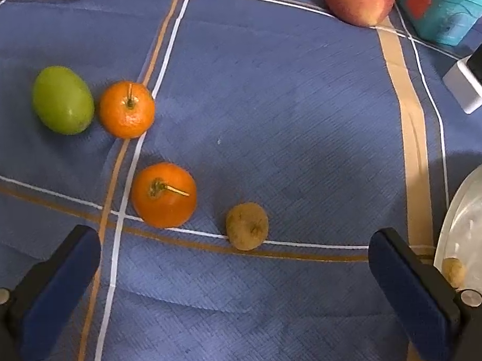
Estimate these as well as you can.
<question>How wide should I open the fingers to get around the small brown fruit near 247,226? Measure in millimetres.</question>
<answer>25</answer>
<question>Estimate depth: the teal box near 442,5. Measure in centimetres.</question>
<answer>27.2</answer>
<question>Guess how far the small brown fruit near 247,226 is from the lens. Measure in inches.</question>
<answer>6.8</answer>
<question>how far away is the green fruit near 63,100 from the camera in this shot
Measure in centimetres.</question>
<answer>18.3</answer>
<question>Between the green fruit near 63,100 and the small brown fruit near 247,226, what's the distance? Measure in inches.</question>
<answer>5.3</answer>
